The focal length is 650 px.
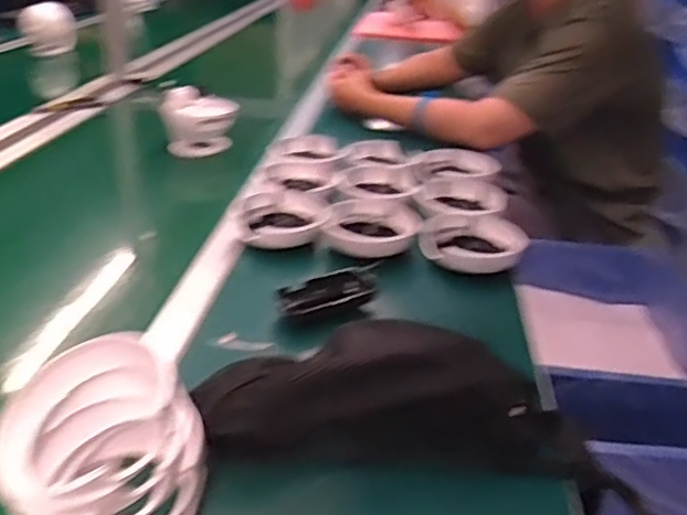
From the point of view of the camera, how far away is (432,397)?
0.517m

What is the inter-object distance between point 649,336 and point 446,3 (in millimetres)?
1693

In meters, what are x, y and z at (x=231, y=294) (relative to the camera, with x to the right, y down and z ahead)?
(-0.127, 0.041, 0.736)

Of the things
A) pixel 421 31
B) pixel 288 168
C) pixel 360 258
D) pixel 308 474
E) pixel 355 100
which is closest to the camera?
pixel 308 474

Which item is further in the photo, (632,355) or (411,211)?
(632,355)

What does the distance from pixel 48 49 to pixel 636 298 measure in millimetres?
1710

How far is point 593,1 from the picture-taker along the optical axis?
1161mm

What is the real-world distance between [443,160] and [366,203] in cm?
27.3

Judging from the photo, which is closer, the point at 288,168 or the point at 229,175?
the point at 288,168

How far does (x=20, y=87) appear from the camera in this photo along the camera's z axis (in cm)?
197.5

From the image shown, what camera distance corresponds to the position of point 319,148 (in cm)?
111.1

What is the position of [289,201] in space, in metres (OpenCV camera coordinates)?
(-0.073, -0.078, 0.875)

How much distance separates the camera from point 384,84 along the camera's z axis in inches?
64.21

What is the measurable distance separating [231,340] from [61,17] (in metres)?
1.609

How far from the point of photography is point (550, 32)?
4.131ft

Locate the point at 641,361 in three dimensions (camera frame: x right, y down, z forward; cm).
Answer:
(57.0, 19.5, 128.4)

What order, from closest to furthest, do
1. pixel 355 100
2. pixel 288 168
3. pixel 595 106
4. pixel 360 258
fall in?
pixel 360 258, pixel 288 168, pixel 595 106, pixel 355 100

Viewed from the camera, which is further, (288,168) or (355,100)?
(355,100)

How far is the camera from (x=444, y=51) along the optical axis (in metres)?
1.572

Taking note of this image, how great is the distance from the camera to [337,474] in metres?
0.499

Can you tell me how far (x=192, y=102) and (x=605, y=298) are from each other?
34.92 inches

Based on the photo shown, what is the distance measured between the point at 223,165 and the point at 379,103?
352mm

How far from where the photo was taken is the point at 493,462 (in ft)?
1.651
